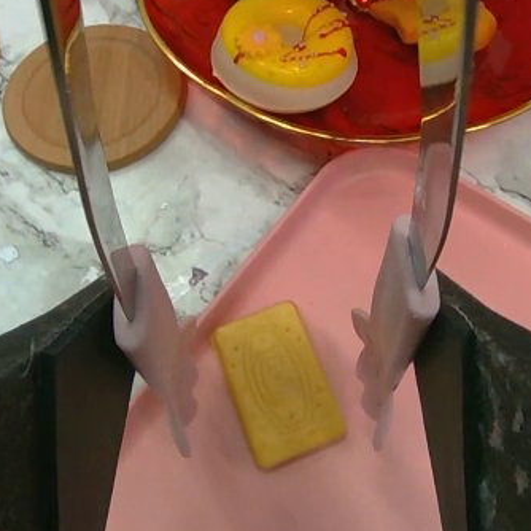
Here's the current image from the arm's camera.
### When the pink tray at [352, 509] is dragged toward the photo's centre, which side of it trails, right or left?
Right.

### Suppose a robot must pull the pink tray at [352, 509], not push it, so it lines up with the image centre. Which side of the pink tray at [352, 509] should the gripper hold, right or left?
Left.

### If the items were numbered upward starting from the bottom of the picture, which of the yellow biscuit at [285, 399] or the yellow donut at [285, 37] gets the smaller number?
The yellow biscuit.

